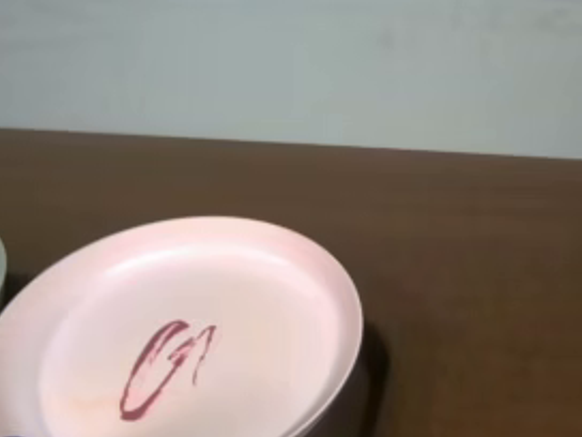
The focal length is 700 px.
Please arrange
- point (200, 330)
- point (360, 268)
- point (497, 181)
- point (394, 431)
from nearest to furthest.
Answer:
1. point (394, 431)
2. point (200, 330)
3. point (360, 268)
4. point (497, 181)

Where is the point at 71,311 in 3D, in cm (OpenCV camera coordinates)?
(-11.7, 5.1, 39.3)

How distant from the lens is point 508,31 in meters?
0.555

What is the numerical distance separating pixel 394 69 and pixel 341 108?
6.0 cm

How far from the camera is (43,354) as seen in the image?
0.371 metres

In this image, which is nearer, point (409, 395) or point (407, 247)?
point (409, 395)

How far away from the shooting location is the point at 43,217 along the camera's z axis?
0.541 metres

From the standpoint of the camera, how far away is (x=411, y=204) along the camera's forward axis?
0.531 m

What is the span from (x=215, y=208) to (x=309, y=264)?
16.0cm

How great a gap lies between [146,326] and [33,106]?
0.389 metres

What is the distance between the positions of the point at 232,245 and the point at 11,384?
14.0 centimetres

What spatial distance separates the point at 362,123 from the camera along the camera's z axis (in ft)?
2.048

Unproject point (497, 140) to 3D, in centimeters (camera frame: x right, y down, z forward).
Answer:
(18.4, -6.9, 60.1)

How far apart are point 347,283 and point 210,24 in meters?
0.329

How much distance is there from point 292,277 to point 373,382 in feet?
0.260

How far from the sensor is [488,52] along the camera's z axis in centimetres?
56.7

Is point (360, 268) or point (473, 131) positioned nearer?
point (360, 268)

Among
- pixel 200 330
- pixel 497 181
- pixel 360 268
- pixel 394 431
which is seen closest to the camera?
pixel 394 431

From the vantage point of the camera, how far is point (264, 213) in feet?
1.734

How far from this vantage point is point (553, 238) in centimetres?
47.3

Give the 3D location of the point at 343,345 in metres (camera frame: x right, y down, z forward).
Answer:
(0.028, 0.064, 0.350)

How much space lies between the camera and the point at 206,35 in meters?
0.619

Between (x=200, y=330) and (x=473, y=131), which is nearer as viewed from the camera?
(x=200, y=330)
